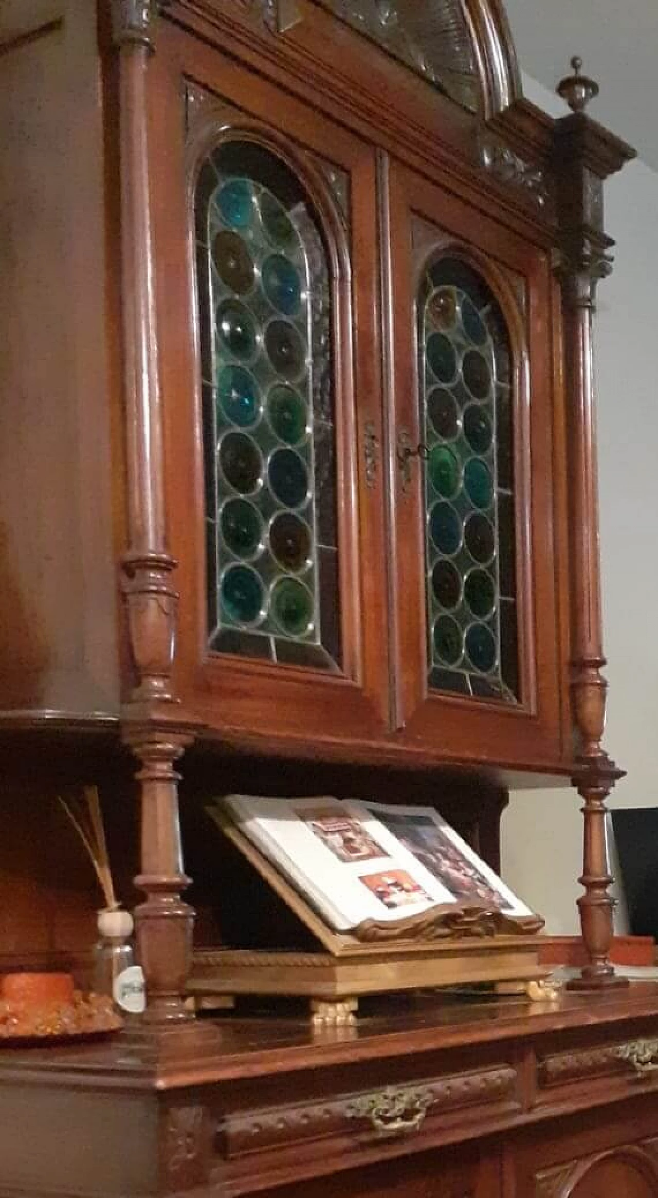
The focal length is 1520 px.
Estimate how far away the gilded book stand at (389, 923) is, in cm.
159.7
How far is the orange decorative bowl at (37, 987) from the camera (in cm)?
140.9
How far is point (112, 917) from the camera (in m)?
1.53
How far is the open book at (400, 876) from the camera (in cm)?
170.4
